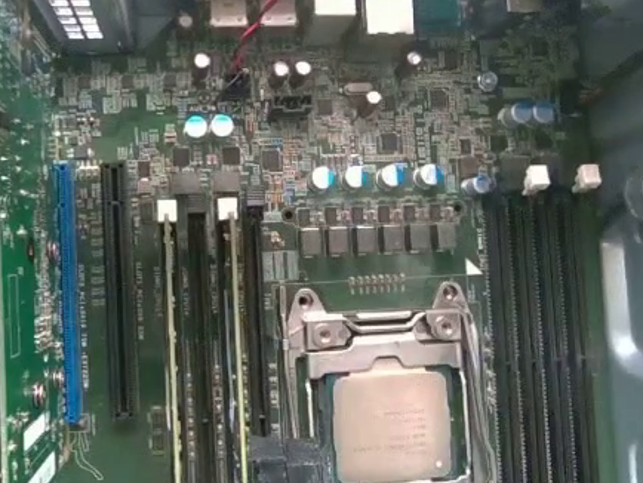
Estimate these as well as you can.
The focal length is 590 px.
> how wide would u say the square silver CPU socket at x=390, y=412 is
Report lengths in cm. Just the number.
4.3
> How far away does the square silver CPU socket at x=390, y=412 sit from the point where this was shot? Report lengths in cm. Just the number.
21.3
